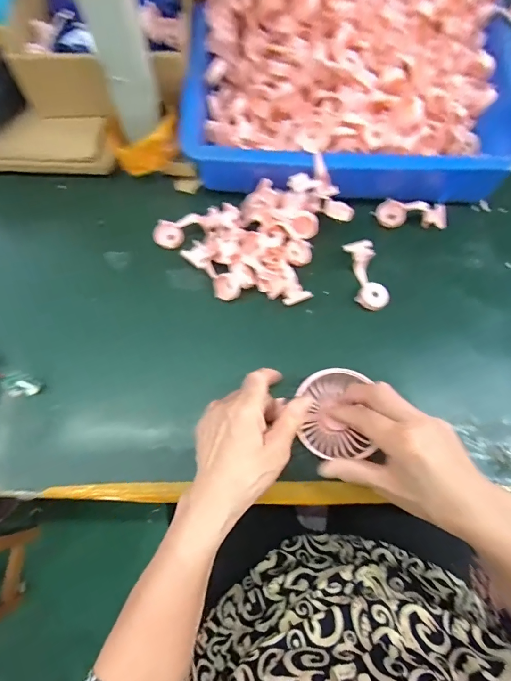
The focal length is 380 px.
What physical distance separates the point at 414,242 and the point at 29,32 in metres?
0.532

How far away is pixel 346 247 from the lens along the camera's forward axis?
432 mm

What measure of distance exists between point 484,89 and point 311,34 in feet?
0.657

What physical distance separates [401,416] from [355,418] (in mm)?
39

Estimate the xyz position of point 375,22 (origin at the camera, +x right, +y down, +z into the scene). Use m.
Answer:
(0.127, -0.333, 0.422)

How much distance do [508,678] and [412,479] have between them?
0.485ft

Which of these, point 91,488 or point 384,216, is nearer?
point 91,488

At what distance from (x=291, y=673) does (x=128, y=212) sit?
52.7 centimetres

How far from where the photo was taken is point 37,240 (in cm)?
52.8

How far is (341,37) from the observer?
40.8 cm

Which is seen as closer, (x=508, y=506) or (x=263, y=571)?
(x=508, y=506)

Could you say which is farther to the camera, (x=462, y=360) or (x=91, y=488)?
(x=462, y=360)

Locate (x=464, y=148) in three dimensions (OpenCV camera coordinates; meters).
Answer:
(0.237, -0.217, 0.447)

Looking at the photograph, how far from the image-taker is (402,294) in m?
0.538

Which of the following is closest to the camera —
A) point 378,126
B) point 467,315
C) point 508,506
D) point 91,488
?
point 508,506

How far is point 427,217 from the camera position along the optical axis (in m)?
0.449

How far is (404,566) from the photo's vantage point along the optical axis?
0.425m

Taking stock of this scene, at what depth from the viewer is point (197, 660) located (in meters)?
0.395

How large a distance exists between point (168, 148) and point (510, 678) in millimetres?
570

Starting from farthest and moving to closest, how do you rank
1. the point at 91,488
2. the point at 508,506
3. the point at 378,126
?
the point at 378,126 → the point at 91,488 → the point at 508,506

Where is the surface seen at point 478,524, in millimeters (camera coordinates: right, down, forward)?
(174, 144, 286)

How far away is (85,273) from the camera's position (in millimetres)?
562

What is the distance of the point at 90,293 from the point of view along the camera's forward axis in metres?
0.578
